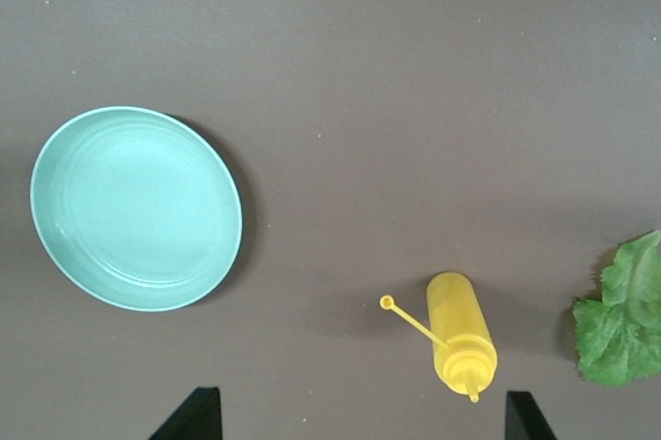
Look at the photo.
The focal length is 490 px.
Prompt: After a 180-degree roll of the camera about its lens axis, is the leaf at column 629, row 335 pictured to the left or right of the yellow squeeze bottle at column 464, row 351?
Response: left

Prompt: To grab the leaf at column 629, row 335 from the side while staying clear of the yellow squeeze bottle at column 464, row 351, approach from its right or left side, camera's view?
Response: right

